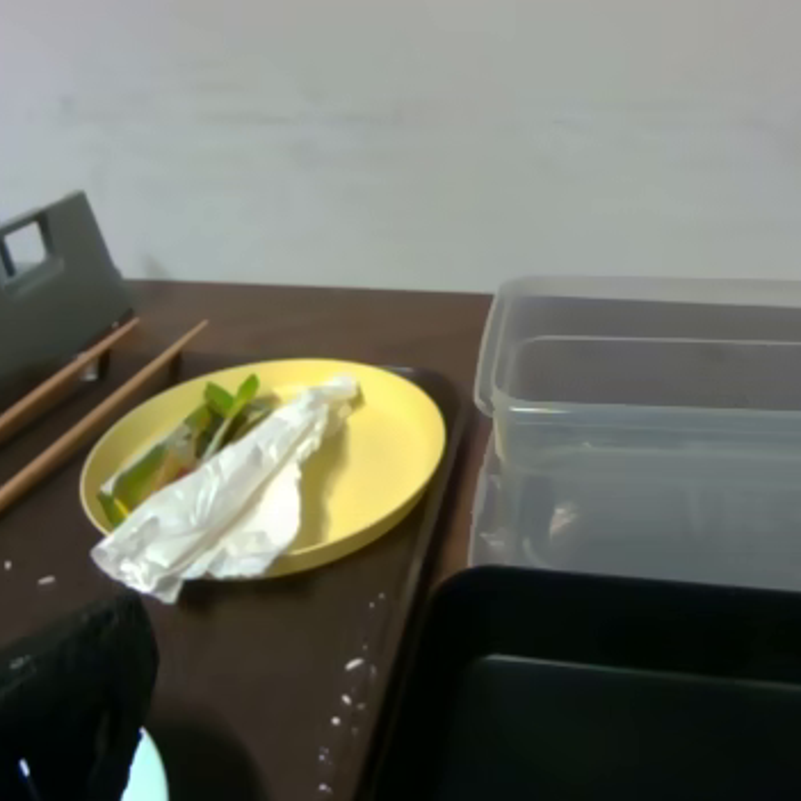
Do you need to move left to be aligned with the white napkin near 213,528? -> Yes.
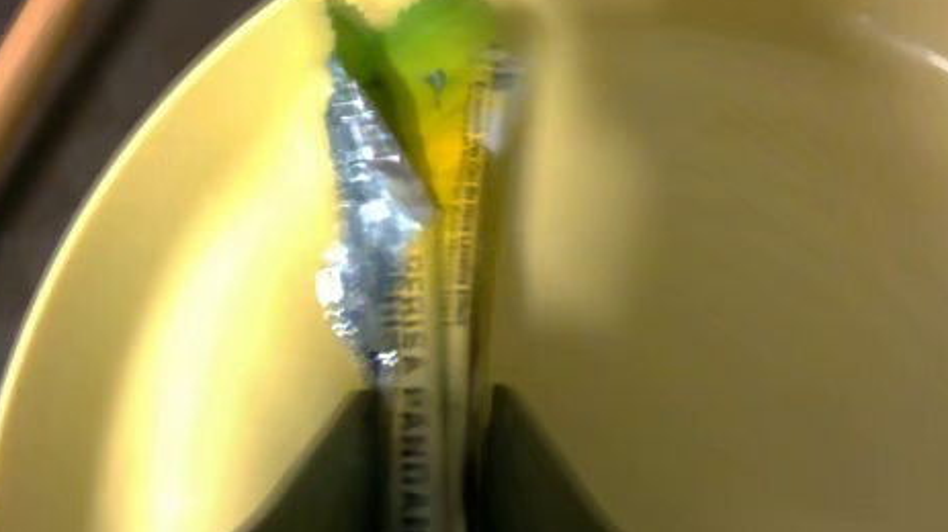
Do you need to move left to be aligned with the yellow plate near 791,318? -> No.
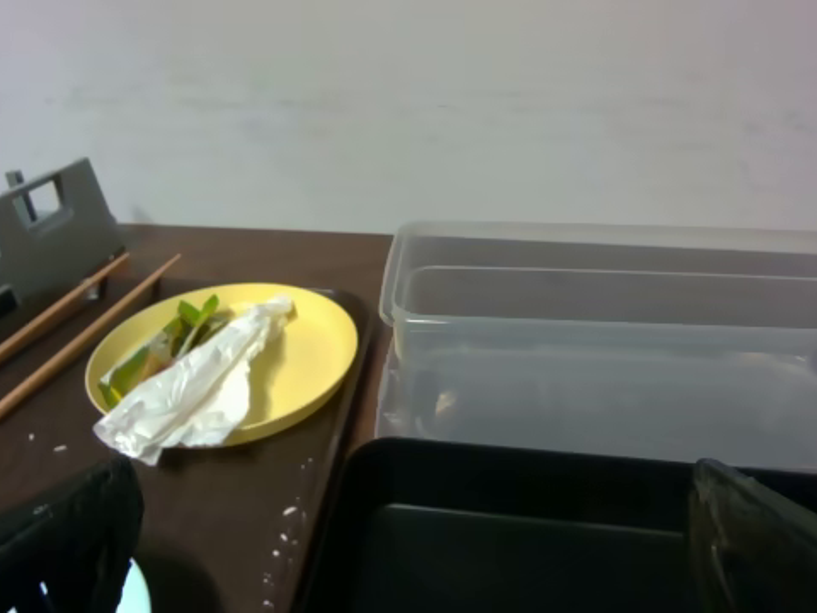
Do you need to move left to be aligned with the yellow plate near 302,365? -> Yes.
